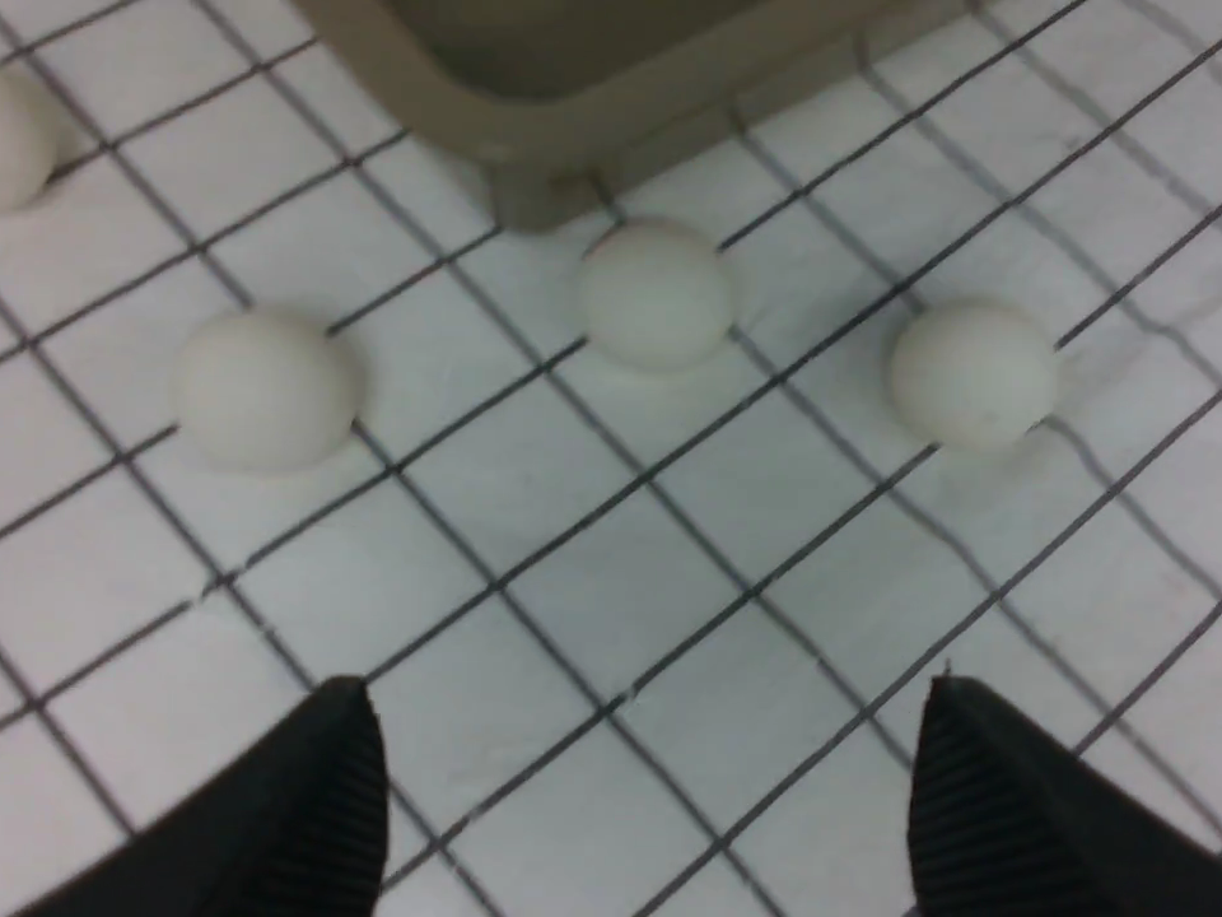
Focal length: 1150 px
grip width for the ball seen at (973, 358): 42 mm.
